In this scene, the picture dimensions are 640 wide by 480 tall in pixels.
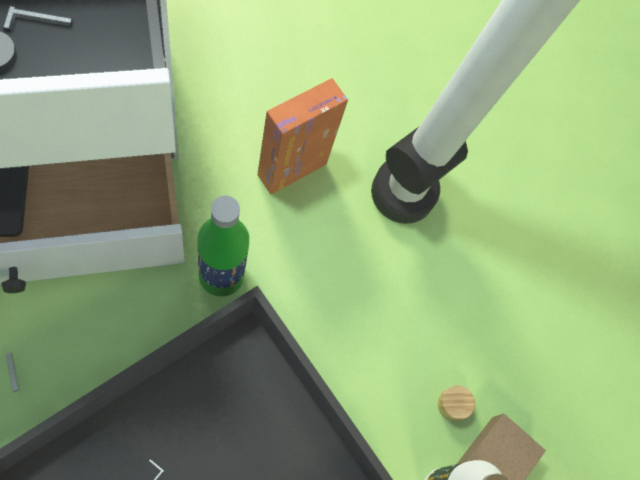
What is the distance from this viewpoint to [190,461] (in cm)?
91.8

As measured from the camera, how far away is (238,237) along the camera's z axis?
0.847 metres

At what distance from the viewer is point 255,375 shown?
3.164ft

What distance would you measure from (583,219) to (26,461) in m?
0.815

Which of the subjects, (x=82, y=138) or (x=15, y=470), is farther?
(x=15, y=470)

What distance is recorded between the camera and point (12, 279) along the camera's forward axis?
0.889 metres

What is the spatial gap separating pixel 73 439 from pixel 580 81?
903 millimetres

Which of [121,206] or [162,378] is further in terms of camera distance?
[121,206]

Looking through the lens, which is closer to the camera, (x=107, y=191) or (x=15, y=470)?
(x=15, y=470)

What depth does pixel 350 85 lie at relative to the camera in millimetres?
1134

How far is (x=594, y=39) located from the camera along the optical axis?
1.227 meters

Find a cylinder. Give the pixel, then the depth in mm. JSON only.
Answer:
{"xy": [456, 403], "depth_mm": 966}

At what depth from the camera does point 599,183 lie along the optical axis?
1136 millimetres

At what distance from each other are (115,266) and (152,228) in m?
0.109

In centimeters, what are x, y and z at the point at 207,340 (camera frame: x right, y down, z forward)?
(-14.4, 12.8, 97.1)

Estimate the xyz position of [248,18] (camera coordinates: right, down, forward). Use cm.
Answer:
(-10.8, -33.5, 114.9)

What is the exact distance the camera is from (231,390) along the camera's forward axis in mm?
954

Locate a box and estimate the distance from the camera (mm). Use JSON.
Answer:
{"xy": [505, 448], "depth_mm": 935}

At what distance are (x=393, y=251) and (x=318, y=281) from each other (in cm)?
11.5
